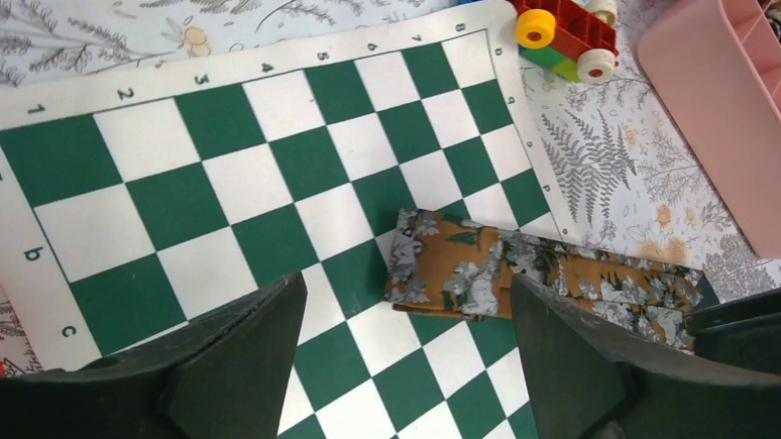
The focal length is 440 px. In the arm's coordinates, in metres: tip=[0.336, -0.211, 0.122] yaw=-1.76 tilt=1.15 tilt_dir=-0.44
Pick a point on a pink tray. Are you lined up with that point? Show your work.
Pink tray: at (748, 91)
Spot straight below the gripper: (311, 298)
Gap right in the picture ~ 0.351 m
Gap up in the picture ~ 0.184 m
Picture right, in the arm's axes = (cos(yaw), sin(yaw)) = (cos(-1.76), sin(-1.76)) = (-0.188, -0.982)
Picture up, in the arm's axes = (-sin(yaw), cos(yaw)) = (0.982, -0.188)
Move = gap right * picture right + gap up * picture up = 0.351 * (-0.188, -0.982) + 0.184 * (0.982, -0.188) = (0.115, -0.379) m
Goal = tip + move = (0.336, -0.211) + (0.115, -0.379) = (0.451, -0.590) m
Length of the move = sqrt(0.115**2 + (-0.379)**2) = 0.396 m
Lined up (within 0.02 m)? 0.396 >= 0.02, so no
